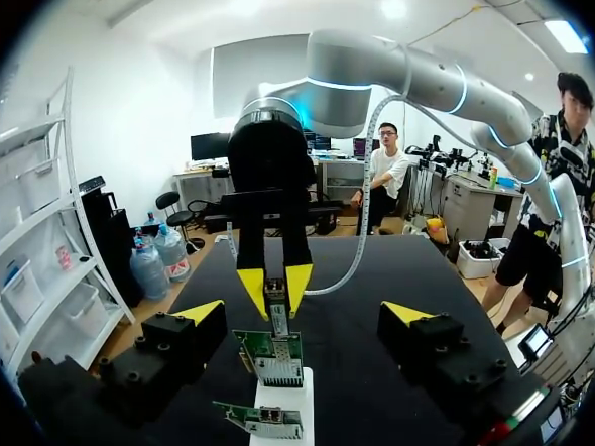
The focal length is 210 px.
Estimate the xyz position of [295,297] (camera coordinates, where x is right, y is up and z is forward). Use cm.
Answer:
(-0.1, -6.4, 17.6)

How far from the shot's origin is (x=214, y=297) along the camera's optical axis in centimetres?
41.8

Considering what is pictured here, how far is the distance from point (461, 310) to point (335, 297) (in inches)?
11.20

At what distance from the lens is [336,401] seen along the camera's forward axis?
21.2 centimetres

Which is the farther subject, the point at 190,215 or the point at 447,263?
the point at 190,215

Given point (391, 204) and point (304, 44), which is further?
point (304, 44)

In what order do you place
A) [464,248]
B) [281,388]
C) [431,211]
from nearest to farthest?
[281,388], [464,248], [431,211]

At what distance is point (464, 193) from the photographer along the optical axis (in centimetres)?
140.7

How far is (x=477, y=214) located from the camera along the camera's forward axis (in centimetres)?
139.6

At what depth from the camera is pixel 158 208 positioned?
5.989ft

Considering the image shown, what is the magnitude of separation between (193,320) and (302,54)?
3.078 m

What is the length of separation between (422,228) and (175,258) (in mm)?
2171

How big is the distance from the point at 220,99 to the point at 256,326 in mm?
3064

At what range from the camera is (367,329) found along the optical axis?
32.9cm

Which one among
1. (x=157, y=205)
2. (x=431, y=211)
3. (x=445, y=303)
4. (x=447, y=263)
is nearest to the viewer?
(x=445, y=303)

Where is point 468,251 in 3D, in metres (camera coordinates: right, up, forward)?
(1.475, -0.242, 1.383)

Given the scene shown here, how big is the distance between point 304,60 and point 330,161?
149.9 centimetres

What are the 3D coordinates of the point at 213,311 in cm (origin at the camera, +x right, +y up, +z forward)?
(-4.1, -4.3, 9.1)

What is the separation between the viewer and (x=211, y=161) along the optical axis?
8.699 ft

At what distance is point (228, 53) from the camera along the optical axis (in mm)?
2189

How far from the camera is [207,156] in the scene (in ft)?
8.584

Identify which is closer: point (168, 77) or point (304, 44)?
point (168, 77)

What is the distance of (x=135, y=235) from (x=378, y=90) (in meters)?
3.226
